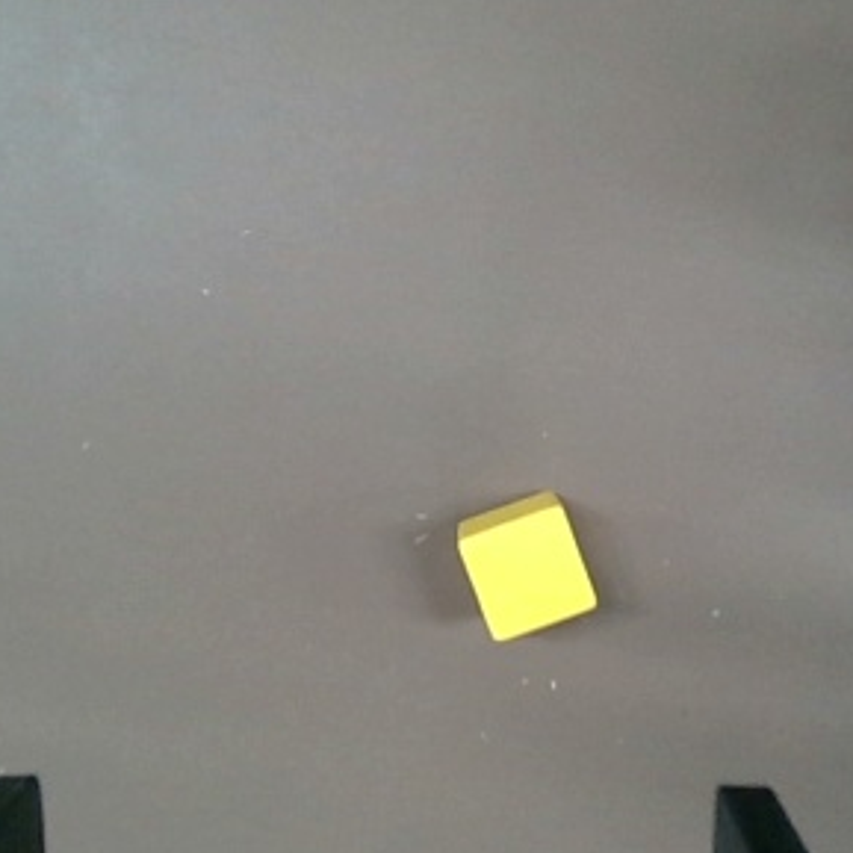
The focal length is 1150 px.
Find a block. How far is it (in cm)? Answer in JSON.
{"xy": [526, 568], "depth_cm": 50.7}
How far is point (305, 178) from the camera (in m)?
0.55
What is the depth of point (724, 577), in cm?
55.6
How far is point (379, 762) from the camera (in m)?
0.57
